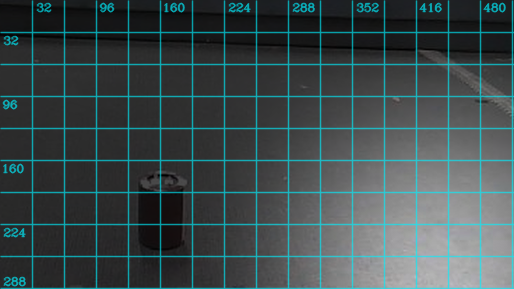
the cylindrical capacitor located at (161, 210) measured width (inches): 1.1
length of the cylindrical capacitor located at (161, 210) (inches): 2.0
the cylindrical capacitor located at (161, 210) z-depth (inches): 16.8
